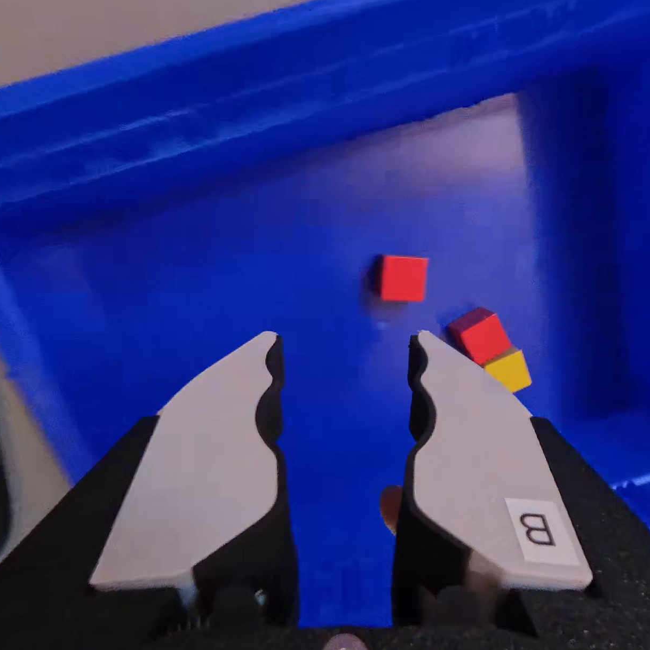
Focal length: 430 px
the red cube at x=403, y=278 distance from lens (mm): 201
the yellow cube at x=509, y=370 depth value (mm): 210
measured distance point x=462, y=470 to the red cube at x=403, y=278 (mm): 133
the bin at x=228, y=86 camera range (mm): 129
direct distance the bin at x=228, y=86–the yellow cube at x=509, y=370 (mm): 171
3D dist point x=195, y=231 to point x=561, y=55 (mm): 173
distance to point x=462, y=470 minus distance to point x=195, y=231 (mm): -139
